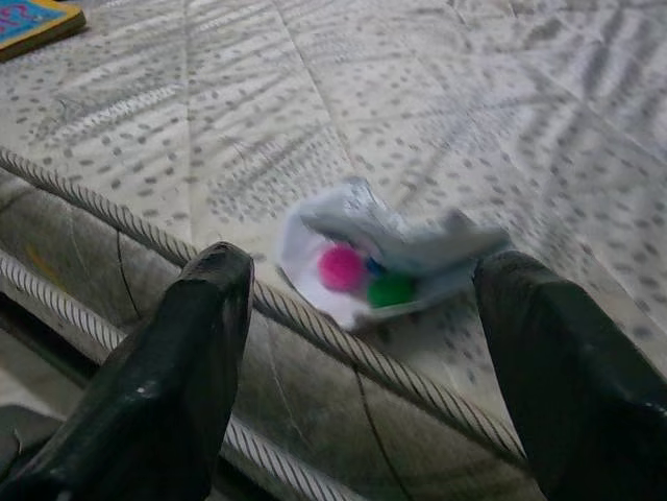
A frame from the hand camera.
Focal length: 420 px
Say which is nearer to the lens: the spot at pixel <405, 173> or the spot at pixel <305, 73>.
I'd say the spot at pixel <405, 173>.
Say which is nearer to the lens: the spot at pixel <22, 75> or the spot at pixel <109, 160>.
I'd say the spot at pixel <109, 160>.
Say which is nearer to the lens: the spot at pixel <514, 214> or the spot at pixel <215, 15>.
I'd say the spot at pixel <514, 214>.
Estimate the camera's range to the spot at pixel <58, 45>. Answer in mm.
Roughly 394 millimetres.
Q: distance between the spot at pixel <305, 73> and the spot at pixel <58, 45> (mm)?
About 241 millimetres apart.
Measure the spot at pixel <215, 15> to the spot at pixel <405, 173>, straight line. Answer in mm.
Straight line: 331 millimetres.
Report the point-to-point distance between the spot at pixel <514, 214> and the spot at pixel <109, 160>. Answer in mm.
Approximately 243 millimetres.
